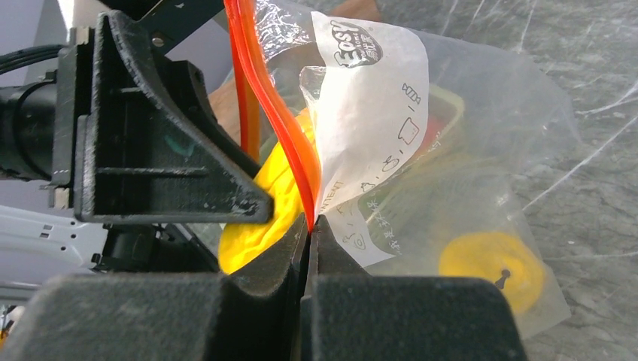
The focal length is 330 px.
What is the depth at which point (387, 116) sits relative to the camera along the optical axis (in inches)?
5.74

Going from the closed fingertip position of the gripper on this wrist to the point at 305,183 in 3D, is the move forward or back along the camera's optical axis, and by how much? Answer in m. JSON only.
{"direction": "back", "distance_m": 0.030}

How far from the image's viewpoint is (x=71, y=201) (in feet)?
0.487

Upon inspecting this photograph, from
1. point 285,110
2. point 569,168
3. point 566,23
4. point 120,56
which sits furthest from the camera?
point 566,23

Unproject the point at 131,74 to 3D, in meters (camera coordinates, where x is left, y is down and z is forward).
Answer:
(0.090, -0.049, 0.150)

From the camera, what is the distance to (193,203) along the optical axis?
0.156m

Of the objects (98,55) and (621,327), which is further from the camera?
(621,327)

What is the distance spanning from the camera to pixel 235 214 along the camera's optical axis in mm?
154

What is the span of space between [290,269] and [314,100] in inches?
3.13

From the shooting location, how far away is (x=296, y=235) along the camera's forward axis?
111 mm

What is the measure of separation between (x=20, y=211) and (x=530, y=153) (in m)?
0.605

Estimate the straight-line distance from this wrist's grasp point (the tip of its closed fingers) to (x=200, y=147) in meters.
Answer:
0.065

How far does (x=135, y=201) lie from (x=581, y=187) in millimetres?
370

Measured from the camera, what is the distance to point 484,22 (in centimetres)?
44.0

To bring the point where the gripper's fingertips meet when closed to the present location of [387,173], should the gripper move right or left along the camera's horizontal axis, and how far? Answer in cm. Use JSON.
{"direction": "right", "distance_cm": 3.4}

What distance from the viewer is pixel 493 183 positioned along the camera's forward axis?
34.9 cm

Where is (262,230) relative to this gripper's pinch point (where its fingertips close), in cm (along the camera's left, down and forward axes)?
(2.4, 0.6, 0.6)

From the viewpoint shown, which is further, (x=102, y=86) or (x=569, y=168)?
(x=569, y=168)

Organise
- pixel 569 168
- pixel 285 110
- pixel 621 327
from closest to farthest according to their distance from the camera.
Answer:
pixel 285 110 → pixel 621 327 → pixel 569 168

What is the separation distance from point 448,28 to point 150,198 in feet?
1.537

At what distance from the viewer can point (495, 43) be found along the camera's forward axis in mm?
420

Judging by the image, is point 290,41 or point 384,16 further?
point 384,16

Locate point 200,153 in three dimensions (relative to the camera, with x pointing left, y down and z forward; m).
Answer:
(0.060, -0.013, 0.157)

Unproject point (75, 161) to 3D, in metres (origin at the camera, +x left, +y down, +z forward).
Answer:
(0.117, -0.008, 0.152)

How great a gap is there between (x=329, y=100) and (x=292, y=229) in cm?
5.6

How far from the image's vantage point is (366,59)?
0.476ft

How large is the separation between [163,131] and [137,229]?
397 millimetres
